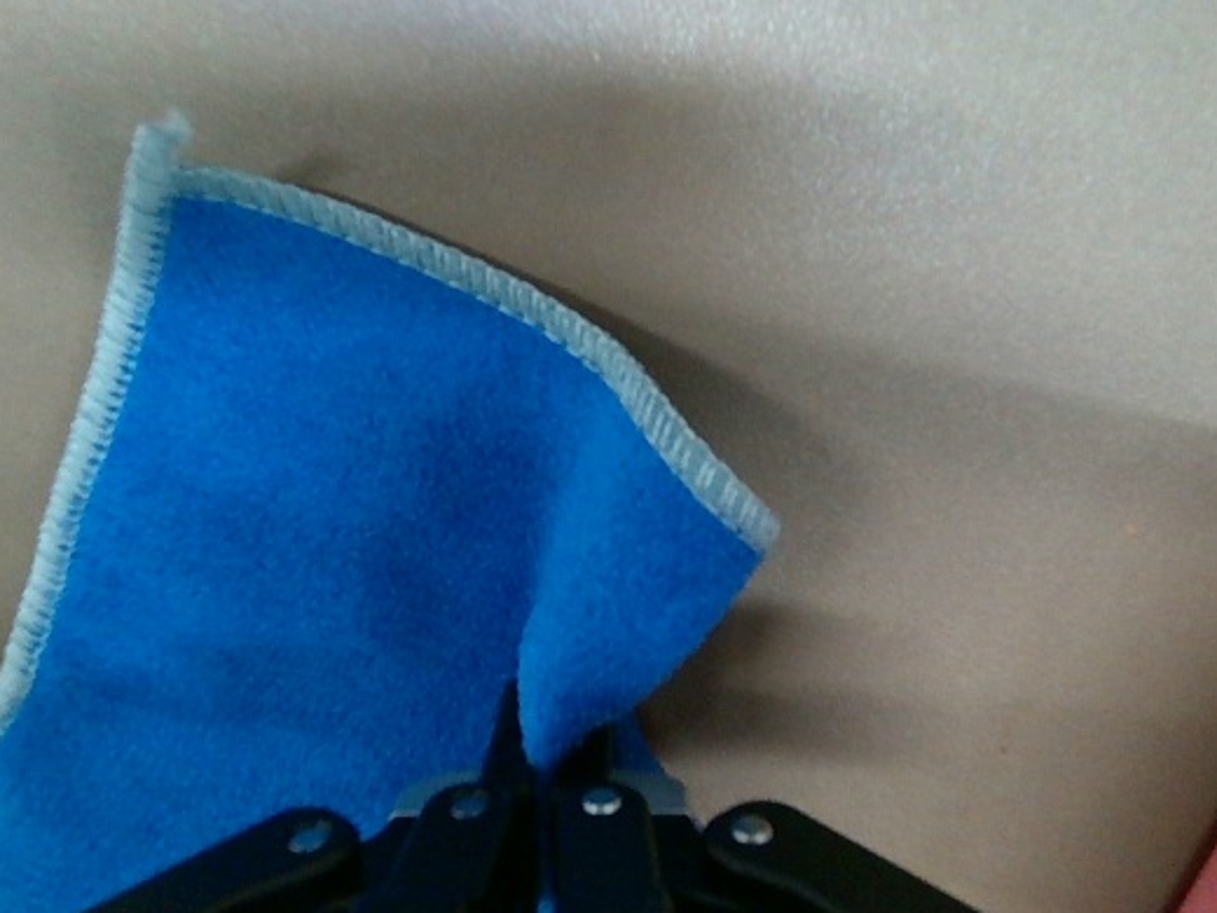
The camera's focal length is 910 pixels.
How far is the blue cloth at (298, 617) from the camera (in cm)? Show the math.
Real span: about 9.8 cm
Opposite edges: (41, 539), (621, 716)
Span in pixels = sqrt((621 - 41)^2 + (716 - 539)^2) = 606 px
Distance from the camera = focal length * real span / span in pixels = 910 * 9.8 / 606 = 14.7 cm
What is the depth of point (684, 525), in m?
0.132
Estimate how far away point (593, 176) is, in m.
0.131
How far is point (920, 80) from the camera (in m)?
0.127
